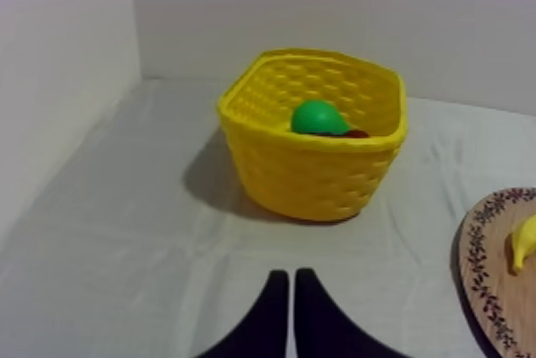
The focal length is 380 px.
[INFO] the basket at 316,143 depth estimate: 31.2 cm
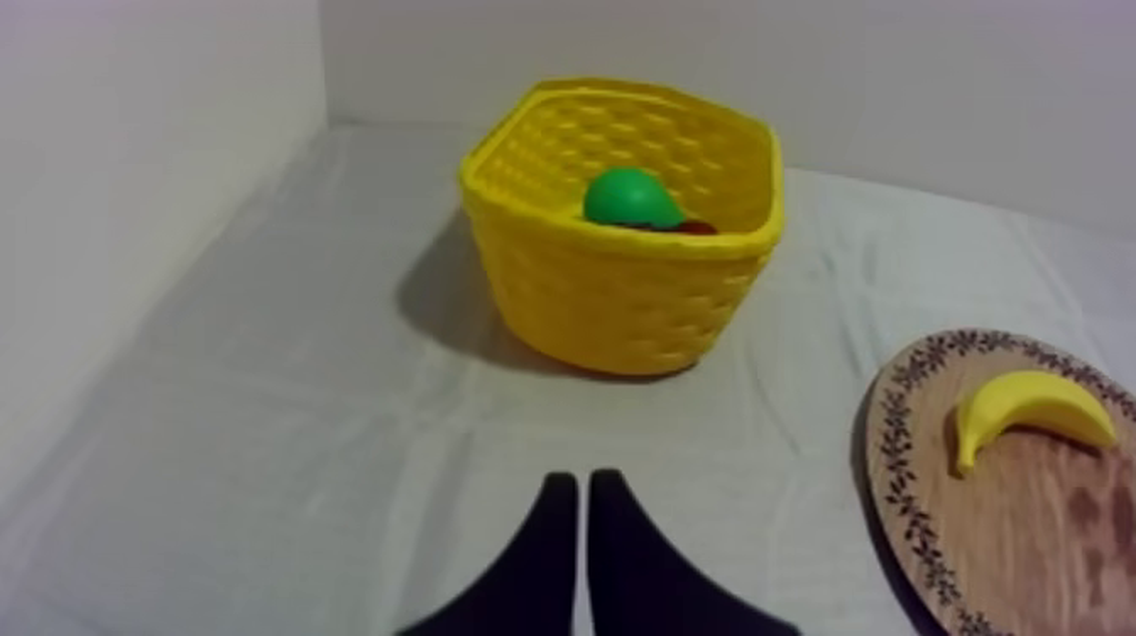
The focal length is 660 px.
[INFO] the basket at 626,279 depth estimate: 32.9 cm
